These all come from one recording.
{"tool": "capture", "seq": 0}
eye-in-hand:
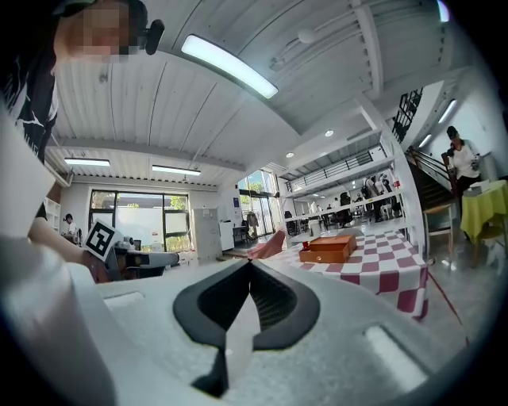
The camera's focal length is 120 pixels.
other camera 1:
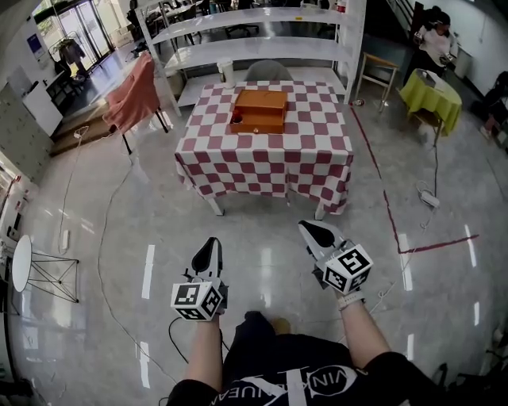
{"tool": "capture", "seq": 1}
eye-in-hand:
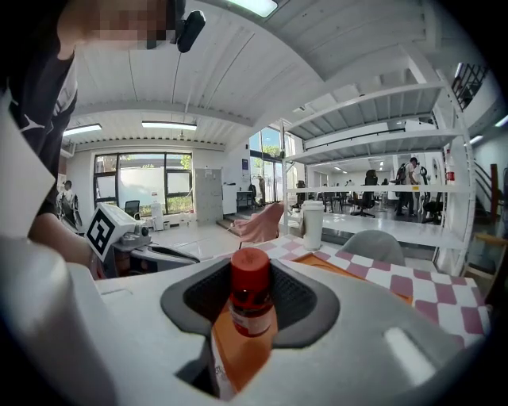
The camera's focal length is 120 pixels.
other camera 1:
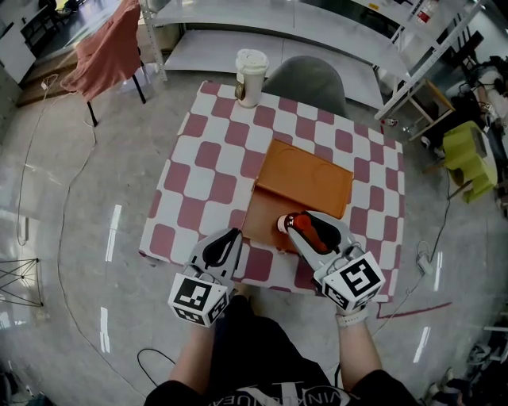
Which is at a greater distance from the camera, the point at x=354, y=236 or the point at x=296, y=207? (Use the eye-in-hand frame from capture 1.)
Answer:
the point at x=296, y=207
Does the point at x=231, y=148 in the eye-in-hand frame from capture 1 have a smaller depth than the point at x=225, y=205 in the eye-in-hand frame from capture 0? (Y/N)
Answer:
Y
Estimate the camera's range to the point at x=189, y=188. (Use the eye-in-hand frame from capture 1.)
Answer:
~4.0 meters
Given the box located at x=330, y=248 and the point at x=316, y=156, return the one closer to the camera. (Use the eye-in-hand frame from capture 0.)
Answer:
the box located at x=330, y=248
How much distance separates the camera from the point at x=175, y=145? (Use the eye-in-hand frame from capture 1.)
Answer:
~3.3 meters
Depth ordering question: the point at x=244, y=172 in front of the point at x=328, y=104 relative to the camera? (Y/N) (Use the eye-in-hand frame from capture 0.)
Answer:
N
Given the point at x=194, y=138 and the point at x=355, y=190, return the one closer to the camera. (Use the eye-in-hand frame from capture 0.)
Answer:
the point at x=194, y=138
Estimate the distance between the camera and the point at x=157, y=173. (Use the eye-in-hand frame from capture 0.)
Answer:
~3.1 meters
